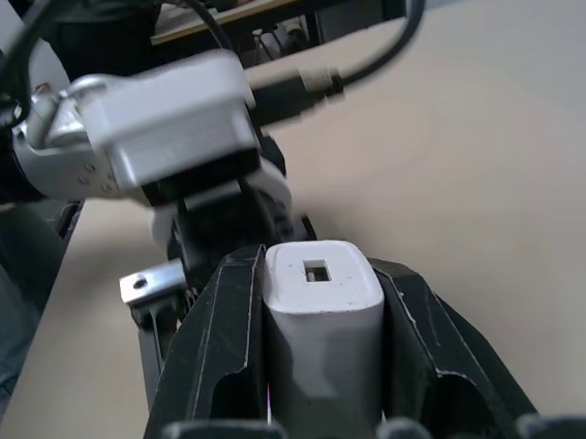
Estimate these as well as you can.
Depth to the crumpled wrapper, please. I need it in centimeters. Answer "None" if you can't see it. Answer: None
How far from the camera would you say the white charger is? I need it in centimeters. Answer "None" if you can't see it. Answer: 6.9
